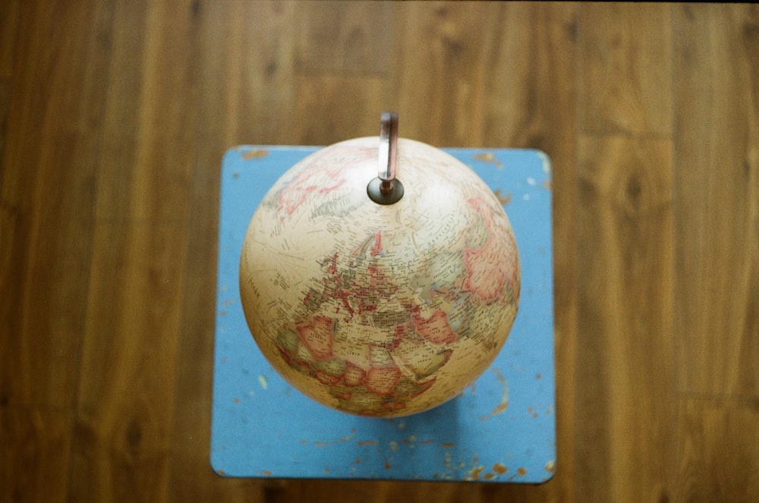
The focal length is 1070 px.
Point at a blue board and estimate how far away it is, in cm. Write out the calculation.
Position in the image: (405, 443)
Edge pixels: (214, 379), (551, 346)
Size in pixels = √((551 − 214)² + (379 − 346)²) = 339 px
Physical size ≈ 38.1 cm
Distance = focal length × physical size ÷ size in pixels = 1070 × 38.1 ÷ 339 = 120.3 cm
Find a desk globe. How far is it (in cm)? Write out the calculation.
Position in the image: (379, 276)
Edge pixels: (363, 139), (397, 415)
Size in pixels = √((397 − 363)² + (415 − 139)²) = 278 px
Physical size ≈ 24.6 cm
Distance = focal length × physical size ÷ size in pixels = 1070 × 24.6 ÷ 278 = 94.7 cm
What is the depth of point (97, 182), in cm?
168.3
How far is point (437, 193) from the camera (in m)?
0.948
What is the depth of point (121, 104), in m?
1.708
